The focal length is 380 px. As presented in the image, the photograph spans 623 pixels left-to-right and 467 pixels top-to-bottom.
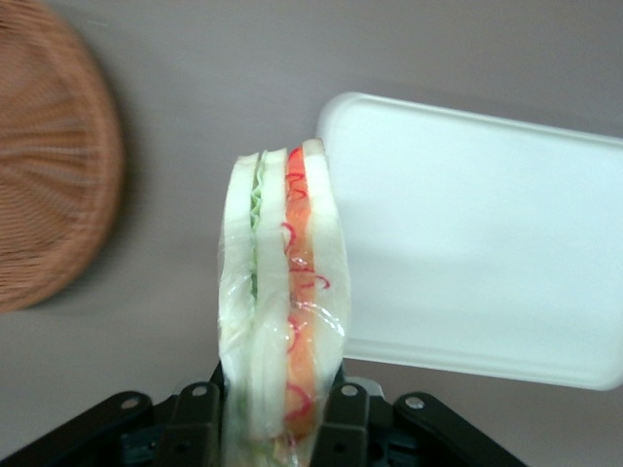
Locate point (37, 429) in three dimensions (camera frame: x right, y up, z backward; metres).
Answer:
(-0.305, -0.211, -0.415)

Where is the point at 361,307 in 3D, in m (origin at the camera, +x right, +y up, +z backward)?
(0.050, -0.074, -0.401)

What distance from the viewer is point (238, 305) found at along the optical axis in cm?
13.6

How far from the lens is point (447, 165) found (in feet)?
1.24

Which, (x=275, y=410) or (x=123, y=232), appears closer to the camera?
(x=275, y=410)

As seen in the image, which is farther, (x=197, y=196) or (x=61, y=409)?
(x=61, y=409)

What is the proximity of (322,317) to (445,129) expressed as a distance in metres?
0.30

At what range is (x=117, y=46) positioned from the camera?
348 millimetres

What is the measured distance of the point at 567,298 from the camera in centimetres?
40.8

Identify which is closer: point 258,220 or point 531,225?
point 258,220

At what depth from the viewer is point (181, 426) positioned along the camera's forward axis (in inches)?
3.66

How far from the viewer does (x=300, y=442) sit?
4.55 inches

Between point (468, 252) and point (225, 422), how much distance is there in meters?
0.34

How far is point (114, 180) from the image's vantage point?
31.7cm

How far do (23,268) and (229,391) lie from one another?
1.119ft

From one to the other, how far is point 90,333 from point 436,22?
18.45 inches

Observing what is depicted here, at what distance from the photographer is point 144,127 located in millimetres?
361

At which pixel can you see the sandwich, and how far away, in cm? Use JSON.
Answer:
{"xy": [283, 320], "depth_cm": 13.2}
